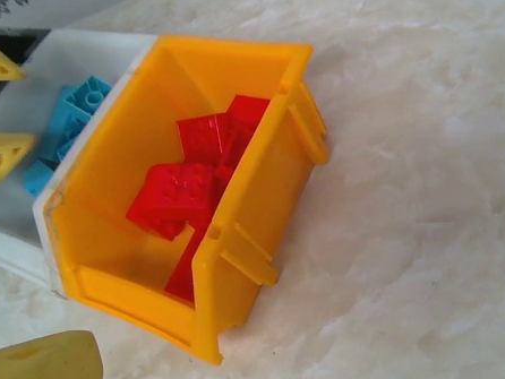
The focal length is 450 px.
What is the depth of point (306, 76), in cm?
35.8
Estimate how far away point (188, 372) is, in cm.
26.4
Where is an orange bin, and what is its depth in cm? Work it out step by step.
Position in the image: (85, 199)
Edge pixels: (124, 319), (254, 43)
Span in the image = √((254 - 124)² + (319 - 43)²) = 305 px
Physical span ≈ 18.2 cm
Depth = focal length · physical span / span in the image = 450 · 18.2 / 305 = 26.9 cm
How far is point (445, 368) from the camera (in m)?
0.225
